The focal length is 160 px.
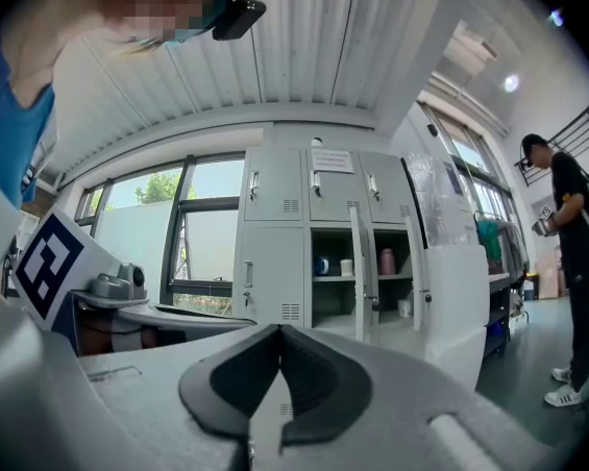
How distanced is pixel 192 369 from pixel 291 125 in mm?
1918

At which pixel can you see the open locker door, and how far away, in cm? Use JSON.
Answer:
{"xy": [361, 276], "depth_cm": 43.1}

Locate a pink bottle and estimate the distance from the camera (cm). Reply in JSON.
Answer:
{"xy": [387, 262], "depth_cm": 74.3}

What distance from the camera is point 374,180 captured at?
0.780 meters

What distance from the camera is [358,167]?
31.45 inches

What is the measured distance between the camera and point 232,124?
1462mm

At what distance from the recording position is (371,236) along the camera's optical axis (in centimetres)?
69.0

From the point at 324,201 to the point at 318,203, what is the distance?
32mm

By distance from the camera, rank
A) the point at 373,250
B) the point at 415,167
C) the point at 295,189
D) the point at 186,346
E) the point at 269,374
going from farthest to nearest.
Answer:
the point at 415,167 > the point at 295,189 > the point at 373,250 > the point at 269,374 > the point at 186,346

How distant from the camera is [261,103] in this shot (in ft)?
4.726

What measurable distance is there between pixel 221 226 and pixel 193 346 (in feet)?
5.191

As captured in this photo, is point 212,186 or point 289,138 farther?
point 212,186

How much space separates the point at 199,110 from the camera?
54.44 inches

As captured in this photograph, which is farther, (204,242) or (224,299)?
(204,242)

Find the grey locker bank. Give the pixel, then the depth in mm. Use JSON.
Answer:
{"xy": [269, 238], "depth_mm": 662}

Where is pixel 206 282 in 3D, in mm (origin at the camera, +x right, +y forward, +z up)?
(-795, 1267, -429)

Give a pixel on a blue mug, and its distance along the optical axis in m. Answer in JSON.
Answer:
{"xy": [320, 266], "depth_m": 0.712}

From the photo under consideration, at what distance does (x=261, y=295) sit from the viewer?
592 millimetres

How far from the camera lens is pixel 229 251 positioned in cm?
141.6

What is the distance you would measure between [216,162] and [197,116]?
59.1 centimetres

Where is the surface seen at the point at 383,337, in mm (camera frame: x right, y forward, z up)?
(393, 564, -433)
